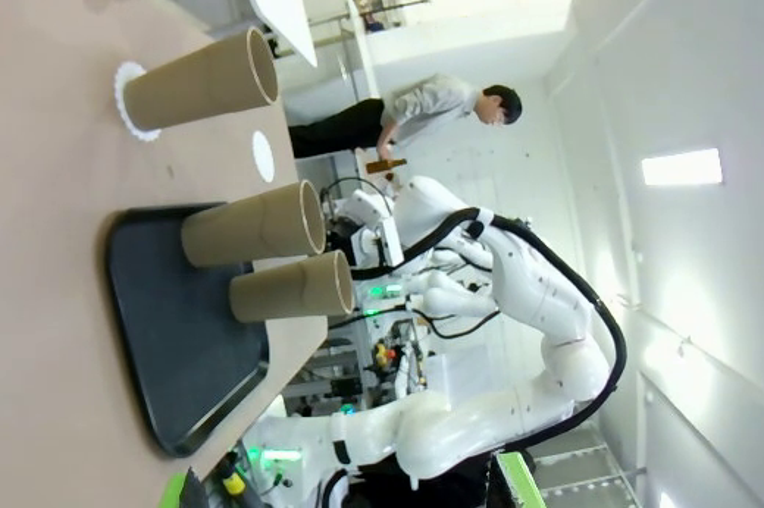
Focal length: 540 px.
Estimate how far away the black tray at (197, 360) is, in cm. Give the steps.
Actual size ~ 26.1 cm
Edges: (164, 208), (214, 427)
Size in pixels = sqrt((214 - 164)**2 + (427 - 208)**2) = 225 px
Distance = focal length * actual size / size in pixels = 540 * 26.1 / 225 = 62.6 cm
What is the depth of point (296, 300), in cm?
69.0
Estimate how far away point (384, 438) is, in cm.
101.5
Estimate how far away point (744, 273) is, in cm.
220.1
